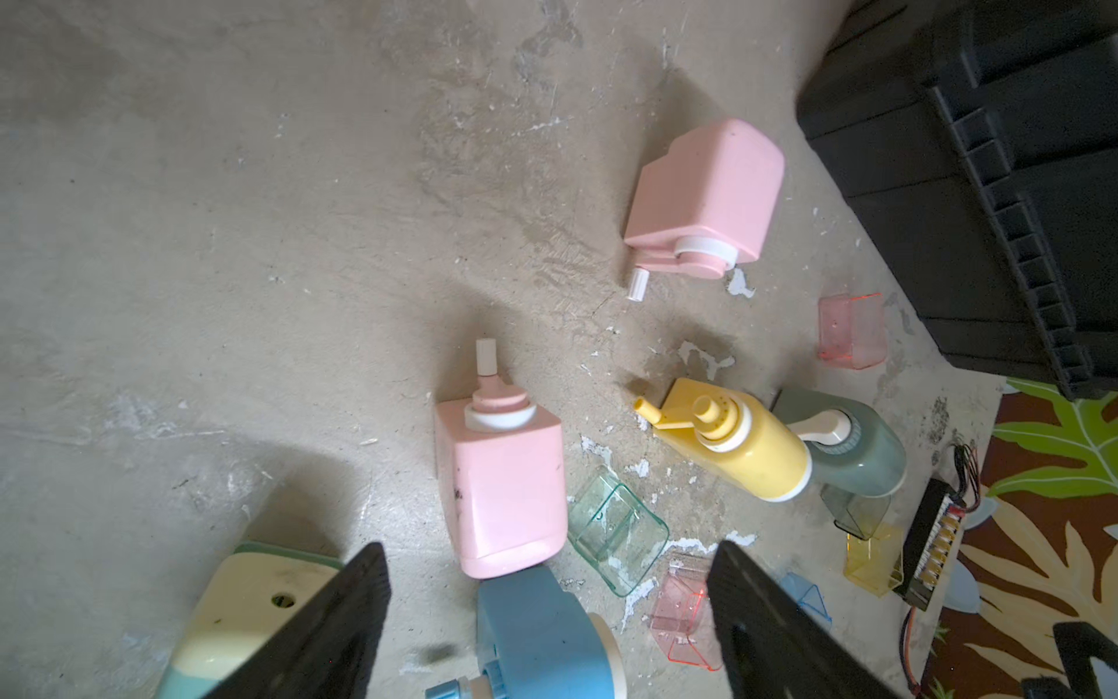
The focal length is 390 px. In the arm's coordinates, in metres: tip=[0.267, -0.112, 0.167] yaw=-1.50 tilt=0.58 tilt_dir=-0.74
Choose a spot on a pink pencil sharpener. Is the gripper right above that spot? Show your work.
Pink pencil sharpener: pixel (704, 200)
Going straight down, the gripper lands at: (476, 454)
Error right in the picture: about 0.125 m
Error up in the picture: about 0.112 m
Picture right, in the arm's axes = (cos(yaw), sin(yaw)) = (cos(-1.50), sin(-1.50)) = (0.071, -0.997)
Picture up, in the arm's axes = (-sin(yaw), cos(yaw)) = (0.997, 0.071)
Move = error right * picture right + error up * picture up = 0.125 * (0.071, -0.997) + 0.112 * (0.997, 0.071) = (0.121, -0.117) m
New position = tip + move = (0.267, -0.112) + (0.121, -0.117) = (0.388, -0.229) m
Length of the move = sqrt(0.121^2 + (-0.117)^2) = 0.168 m
Lined up (within 0.02 m)? 0.168 >= 0.02, so no
